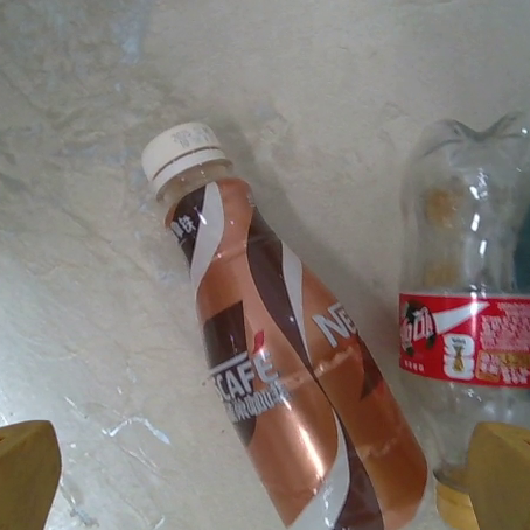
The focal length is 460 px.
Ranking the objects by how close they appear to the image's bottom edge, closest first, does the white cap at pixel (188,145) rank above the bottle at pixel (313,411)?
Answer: no
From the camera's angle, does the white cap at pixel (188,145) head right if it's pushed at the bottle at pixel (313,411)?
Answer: yes
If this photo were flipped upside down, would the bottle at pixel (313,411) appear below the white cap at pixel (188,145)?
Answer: no
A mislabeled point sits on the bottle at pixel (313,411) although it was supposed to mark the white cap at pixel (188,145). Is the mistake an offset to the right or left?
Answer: right
